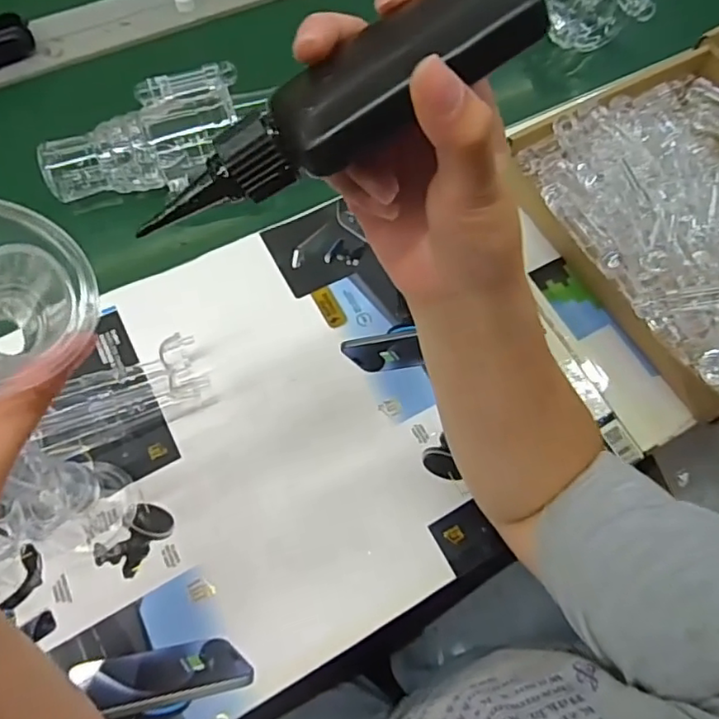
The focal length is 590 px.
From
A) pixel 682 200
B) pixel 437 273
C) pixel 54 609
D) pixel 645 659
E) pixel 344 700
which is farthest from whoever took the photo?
pixel 344 700

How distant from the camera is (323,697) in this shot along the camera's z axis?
58.0cm

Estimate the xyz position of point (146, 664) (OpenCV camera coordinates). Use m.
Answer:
(-0.140, 0.199, 0.418)

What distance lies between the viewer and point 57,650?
1.373 ft

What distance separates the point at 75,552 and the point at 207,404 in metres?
0.135

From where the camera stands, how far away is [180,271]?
53.5 centimetres

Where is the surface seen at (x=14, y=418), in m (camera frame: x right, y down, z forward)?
(-0.118, 0.019, 0.210)

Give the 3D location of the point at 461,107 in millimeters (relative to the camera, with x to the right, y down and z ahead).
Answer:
(30, -75, 168)

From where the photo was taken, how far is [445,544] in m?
0.449

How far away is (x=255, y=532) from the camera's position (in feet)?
1.482

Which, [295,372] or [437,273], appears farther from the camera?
[295,372]

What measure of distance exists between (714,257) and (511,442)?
1.020 feet

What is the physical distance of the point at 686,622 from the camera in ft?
0.885

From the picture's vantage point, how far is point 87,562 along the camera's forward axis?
0.443 metres

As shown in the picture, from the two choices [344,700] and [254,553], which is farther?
[344,700]

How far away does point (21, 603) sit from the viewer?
43.2 centimetres

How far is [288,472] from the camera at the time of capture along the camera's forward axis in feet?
1.536

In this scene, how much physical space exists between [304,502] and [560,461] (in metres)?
0.204

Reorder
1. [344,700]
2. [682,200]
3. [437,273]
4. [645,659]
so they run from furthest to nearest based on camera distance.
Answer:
[344,700] → [682,200] → [645,659] → [437,273]

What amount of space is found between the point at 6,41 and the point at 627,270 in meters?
0.680

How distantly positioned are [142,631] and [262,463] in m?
0.133

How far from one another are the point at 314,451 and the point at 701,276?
35.1 centimetres
